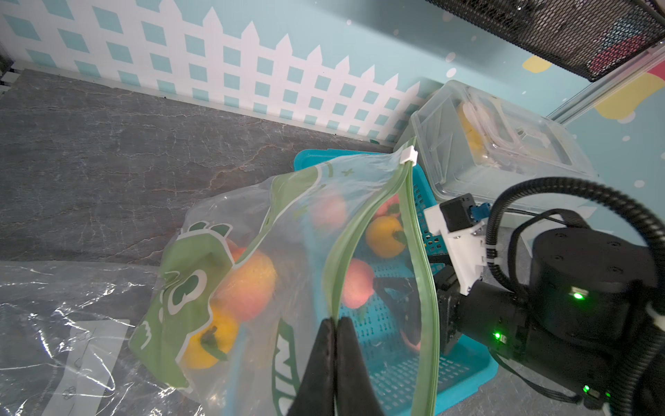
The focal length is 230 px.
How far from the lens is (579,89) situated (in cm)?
62.6

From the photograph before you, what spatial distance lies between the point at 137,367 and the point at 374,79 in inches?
23.33

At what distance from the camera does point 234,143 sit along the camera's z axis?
1.494ft

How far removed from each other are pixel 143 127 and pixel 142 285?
25.6 cm

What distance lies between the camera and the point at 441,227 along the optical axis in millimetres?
240

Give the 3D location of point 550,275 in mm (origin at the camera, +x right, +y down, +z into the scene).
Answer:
(149, 48, 161)

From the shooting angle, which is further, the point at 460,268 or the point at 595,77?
the point at 595,77

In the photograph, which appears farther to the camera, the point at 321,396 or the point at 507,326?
the point at 507,326

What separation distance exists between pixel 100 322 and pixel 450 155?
0.570m

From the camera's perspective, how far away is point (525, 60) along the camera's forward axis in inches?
20.98

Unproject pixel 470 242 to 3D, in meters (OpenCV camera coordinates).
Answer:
(0.130, 0.037, 0.225)

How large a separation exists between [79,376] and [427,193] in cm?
53.1

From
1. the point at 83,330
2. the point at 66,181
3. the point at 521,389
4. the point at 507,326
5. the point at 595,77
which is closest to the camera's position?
the point at 507,326

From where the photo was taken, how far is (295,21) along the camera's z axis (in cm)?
40.4

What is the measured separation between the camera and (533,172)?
1.473 feet

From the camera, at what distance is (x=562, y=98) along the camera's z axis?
64.5 cm

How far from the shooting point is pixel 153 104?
42.6cm
